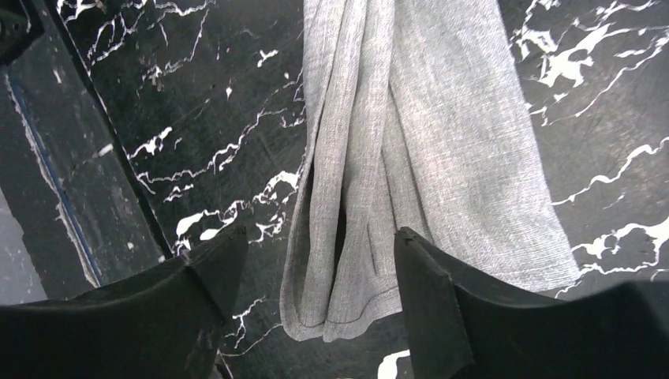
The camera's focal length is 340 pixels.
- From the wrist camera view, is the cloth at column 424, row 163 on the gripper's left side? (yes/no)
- No
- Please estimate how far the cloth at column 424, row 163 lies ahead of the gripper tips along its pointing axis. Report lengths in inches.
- It's 2.1 in.
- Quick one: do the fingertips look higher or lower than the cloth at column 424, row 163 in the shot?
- In the shot, the fingertips appear lower than the cloth at column 424, row 163.
